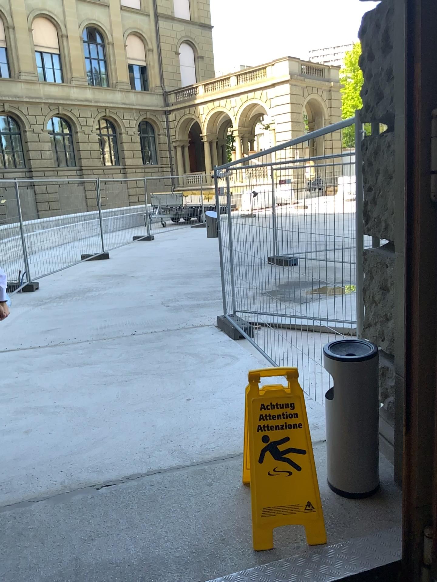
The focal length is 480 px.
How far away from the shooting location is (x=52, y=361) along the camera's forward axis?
187 inches

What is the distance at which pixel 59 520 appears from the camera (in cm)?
202

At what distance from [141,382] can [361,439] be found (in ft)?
7.19

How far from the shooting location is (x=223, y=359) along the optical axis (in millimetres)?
4277

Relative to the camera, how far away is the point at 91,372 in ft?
13.9

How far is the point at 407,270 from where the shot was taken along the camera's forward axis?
1.42 m

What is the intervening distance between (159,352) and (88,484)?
250 centimetres

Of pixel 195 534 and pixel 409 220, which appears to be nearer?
pixel 409 220

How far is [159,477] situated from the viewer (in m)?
2.29

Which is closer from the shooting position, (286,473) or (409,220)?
(409,220)

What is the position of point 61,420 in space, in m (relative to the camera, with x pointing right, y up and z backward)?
(-1.01, -0.88, -3.12)

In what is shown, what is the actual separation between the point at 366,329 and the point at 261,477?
1001 millimetres

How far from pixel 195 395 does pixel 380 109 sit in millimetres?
2228

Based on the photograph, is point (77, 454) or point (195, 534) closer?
point (195, 534)

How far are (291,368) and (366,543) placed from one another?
0.68 m

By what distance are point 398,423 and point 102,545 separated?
120 centimetres

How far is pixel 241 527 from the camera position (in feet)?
6.22

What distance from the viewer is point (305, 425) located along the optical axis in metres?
1.88

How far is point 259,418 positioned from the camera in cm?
188

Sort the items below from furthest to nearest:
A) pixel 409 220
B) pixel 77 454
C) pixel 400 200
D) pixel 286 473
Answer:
pixel 77 454
pixel 286 473
pixel 400 200
pixel 409 220

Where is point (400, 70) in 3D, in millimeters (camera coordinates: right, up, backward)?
(529, 620, -1400)

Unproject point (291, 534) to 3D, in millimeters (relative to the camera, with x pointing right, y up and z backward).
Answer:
(281, -950, -1840)

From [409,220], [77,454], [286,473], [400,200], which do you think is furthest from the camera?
[77,454]
